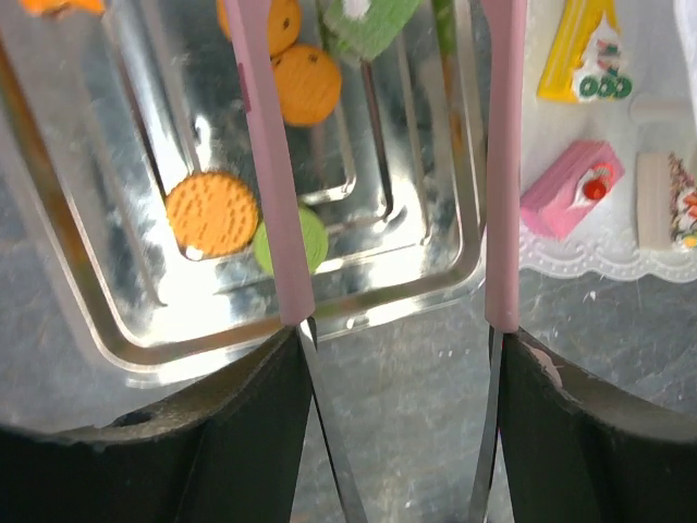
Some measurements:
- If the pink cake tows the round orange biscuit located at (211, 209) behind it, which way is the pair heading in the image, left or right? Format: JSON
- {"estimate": "right"}
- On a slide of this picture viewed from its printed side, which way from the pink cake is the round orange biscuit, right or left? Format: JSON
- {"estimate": "left"}
